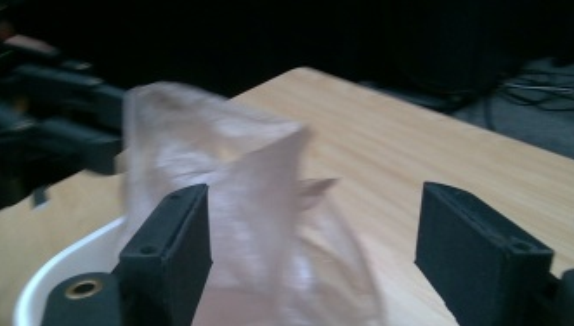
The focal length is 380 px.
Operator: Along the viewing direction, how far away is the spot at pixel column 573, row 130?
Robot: 1499mm
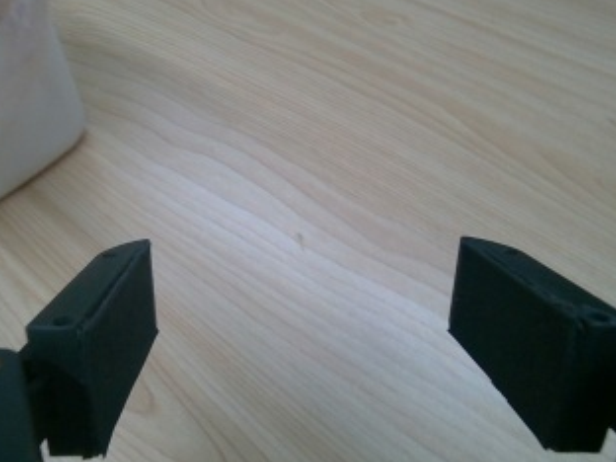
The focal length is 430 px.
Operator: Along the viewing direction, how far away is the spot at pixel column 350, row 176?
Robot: 239mm
